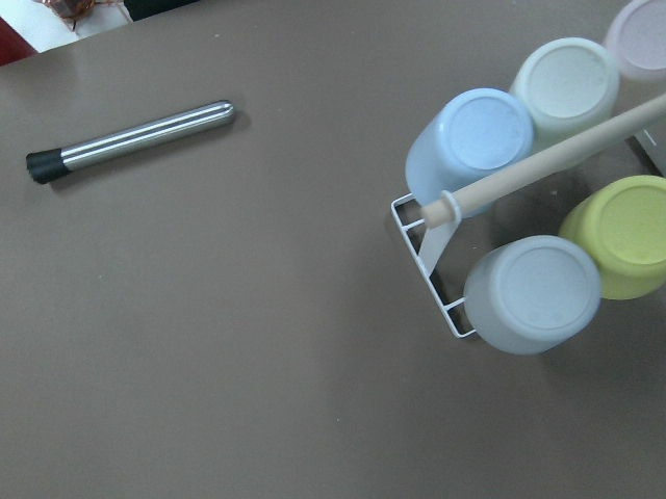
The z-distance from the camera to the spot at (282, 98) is 19.1 inches.
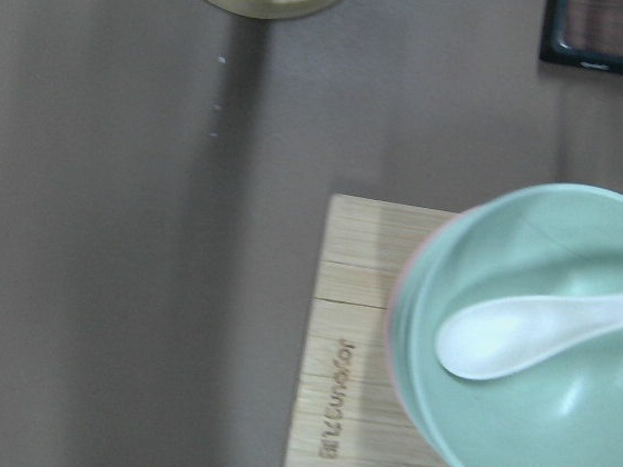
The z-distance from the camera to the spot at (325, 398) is 11.8 inches.
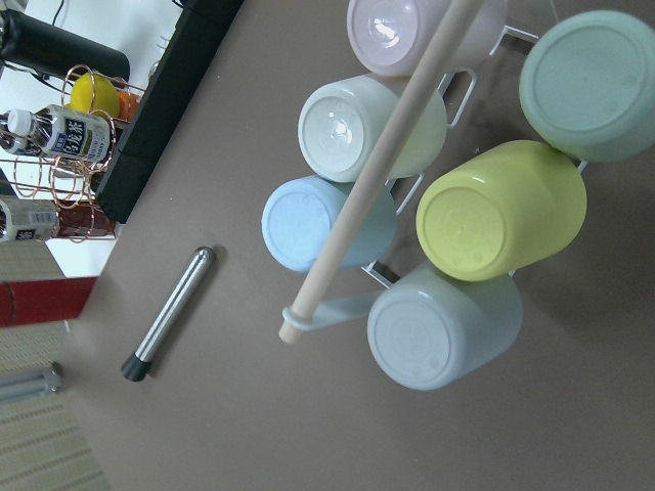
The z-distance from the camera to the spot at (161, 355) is 23.7 inches.
